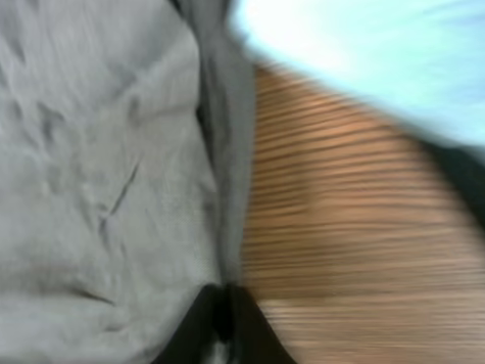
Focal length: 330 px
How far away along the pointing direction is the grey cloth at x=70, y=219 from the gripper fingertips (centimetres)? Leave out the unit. 5.3
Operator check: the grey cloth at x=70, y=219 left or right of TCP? left
